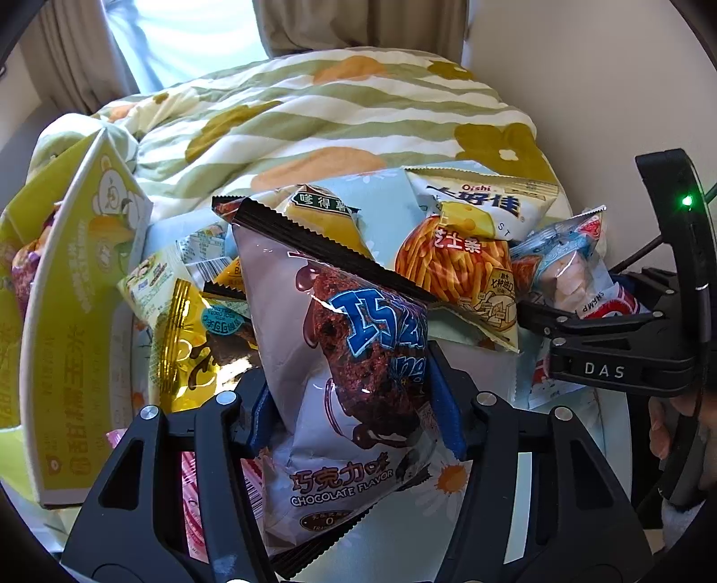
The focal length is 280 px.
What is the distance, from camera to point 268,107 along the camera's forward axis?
0.614 m

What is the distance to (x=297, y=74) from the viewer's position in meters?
0.685

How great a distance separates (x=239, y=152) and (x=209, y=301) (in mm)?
499

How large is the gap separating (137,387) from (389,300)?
225 mm

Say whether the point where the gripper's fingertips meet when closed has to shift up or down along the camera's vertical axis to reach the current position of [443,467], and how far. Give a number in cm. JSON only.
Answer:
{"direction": "down", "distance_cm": 9.5}

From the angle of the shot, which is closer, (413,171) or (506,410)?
(506,410)

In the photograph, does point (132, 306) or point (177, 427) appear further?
point (132, 306)

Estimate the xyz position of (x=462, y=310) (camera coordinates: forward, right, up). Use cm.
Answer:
(15.5, 6.2, -2.0)

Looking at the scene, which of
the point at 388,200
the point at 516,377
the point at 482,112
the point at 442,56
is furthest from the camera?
the point at 442,56

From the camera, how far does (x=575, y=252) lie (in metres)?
0.138

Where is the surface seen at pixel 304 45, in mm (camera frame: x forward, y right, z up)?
(806, -216, 924)

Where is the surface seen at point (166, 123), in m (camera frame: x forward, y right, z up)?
(0.638, -0.630, 0.497)

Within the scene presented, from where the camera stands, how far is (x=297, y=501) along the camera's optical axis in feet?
0.207

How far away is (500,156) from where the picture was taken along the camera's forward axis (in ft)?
1.718

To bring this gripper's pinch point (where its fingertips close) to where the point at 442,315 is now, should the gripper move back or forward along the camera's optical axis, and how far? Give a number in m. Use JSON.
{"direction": "forward", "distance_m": 0.050}

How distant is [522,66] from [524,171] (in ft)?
1.912

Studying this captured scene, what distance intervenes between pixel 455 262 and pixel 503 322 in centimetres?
4.9

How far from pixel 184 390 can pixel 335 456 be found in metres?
0.085

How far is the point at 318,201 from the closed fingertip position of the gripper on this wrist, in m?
0.077

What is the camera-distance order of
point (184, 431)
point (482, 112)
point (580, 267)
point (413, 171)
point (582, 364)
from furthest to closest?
1. point (482, 112)
2. point (413, 171)
3. point (580, 267)
4. point (582, 364)
5. point (184, 431)

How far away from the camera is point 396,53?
29.45 inches

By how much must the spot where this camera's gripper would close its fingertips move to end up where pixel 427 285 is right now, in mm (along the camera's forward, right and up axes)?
(28, 41, 29)

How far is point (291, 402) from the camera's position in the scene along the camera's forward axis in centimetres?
7.8

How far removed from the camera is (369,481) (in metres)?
0.073

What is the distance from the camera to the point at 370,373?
0.081 m

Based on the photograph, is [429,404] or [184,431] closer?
[184,431]

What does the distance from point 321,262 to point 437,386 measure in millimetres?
60
